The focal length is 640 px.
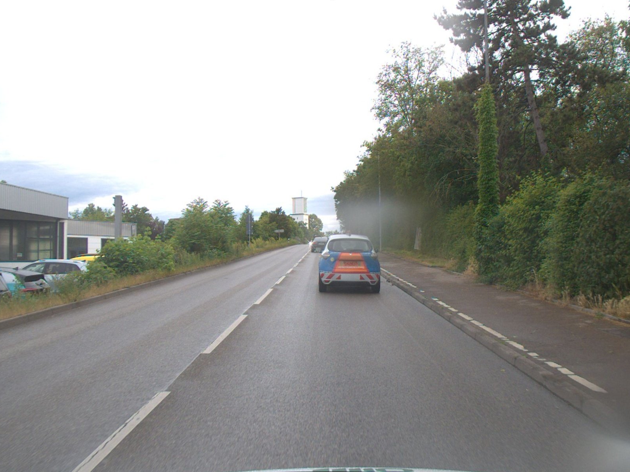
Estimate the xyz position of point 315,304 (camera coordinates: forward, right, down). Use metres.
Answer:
(14.35, 0.02, 1.47)

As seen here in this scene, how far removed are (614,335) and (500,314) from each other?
2842 millimetres

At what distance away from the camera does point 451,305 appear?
43.5 ft

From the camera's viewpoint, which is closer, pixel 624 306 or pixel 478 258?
pixel 624 306

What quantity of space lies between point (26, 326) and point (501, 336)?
7.93 metres

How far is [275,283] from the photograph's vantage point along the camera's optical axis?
2025cm

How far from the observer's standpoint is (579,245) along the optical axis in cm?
1200

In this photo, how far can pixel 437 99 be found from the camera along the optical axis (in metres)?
36.4

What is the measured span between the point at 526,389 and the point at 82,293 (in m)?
10.7

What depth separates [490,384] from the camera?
6689mm

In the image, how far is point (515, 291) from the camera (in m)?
15.5

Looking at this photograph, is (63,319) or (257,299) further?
(257,299)

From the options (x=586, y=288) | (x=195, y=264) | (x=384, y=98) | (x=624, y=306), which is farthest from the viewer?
(x=384, y=98)

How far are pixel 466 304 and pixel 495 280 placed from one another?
478 cm

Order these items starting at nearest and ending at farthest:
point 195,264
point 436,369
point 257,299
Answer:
point 436,369, point 257,299, point 195,264

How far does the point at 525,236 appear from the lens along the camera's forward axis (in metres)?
15.8

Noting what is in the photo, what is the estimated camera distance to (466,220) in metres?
29.9

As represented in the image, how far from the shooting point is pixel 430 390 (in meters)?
6.47

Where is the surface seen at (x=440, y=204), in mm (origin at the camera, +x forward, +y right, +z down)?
(35428, 7050, -1693)

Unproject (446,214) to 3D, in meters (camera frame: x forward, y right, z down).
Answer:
(34.76, 7.22, -1.10)

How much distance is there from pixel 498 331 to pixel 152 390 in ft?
18.1

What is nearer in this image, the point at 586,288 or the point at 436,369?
the point at 436,369

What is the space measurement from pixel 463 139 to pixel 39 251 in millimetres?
27546
